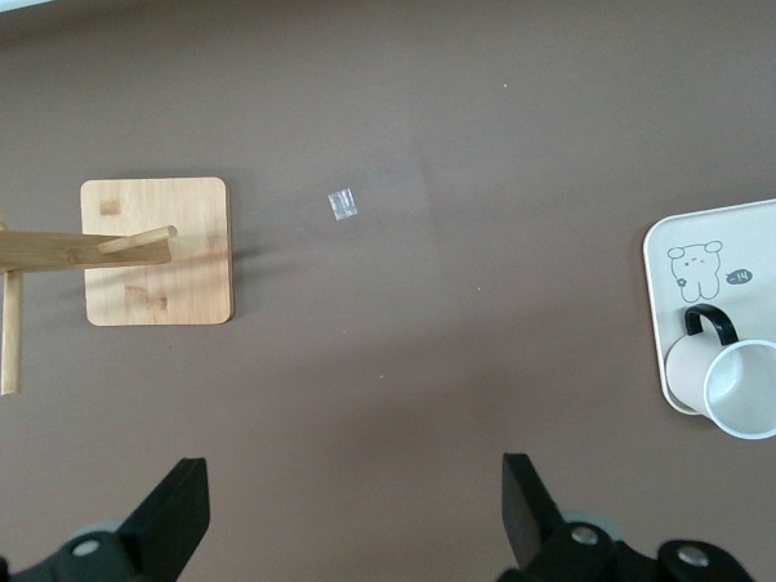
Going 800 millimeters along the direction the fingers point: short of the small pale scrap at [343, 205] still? No.
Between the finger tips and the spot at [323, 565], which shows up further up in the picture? The finger tips.
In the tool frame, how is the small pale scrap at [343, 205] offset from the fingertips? Left 0.040 meters, up 0.108 meters and forward 0.387 meters.
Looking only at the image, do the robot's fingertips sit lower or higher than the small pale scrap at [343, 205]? Lower.
